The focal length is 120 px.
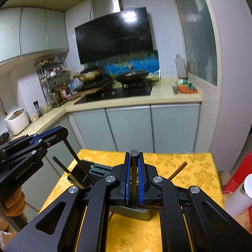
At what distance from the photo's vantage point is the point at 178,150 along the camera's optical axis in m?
1.019

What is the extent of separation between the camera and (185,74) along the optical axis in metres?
1.031

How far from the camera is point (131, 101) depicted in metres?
0.875

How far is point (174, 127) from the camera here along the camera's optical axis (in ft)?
2.973

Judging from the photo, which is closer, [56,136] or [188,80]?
[56,136]

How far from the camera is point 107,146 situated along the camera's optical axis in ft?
3.892

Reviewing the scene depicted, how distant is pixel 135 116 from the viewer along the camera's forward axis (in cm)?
93.2

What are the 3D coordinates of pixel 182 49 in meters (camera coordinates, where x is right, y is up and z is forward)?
(0.597, 0.839, 0.994)

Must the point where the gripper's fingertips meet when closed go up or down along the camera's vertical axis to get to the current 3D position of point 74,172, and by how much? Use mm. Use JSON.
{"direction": "down", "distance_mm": 89}

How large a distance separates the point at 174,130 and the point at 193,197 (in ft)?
3.090

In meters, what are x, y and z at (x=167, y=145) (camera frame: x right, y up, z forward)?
(0.365, -0.173, 1.014)

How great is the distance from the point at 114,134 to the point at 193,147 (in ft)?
2.461

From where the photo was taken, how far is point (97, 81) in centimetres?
106.5

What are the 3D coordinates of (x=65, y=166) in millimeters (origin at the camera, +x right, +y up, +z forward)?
(-603, -392, 1031)

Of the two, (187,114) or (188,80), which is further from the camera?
(188,80)

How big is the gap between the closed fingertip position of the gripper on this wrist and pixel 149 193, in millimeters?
65

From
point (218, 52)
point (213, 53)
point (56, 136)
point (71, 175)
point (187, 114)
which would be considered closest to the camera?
point (56, 136)

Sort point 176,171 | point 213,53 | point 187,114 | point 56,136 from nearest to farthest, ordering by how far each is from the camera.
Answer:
point 56,136, point 176,171, point 213,53, point 187,114

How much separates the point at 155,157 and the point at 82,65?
4.741 ft

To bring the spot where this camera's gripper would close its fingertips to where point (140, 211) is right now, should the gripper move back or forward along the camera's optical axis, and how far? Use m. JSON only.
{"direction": "forward", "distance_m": 0.081}

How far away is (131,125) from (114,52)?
793 millimetres

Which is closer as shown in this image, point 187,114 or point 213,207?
point 213,207

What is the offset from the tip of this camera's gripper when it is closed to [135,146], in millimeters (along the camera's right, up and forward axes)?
(79, -153, 973)

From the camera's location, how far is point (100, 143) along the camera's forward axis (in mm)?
1187

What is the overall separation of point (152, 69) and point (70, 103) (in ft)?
3.208

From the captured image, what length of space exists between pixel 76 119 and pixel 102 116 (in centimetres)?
30.0

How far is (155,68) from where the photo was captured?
1.191 meters
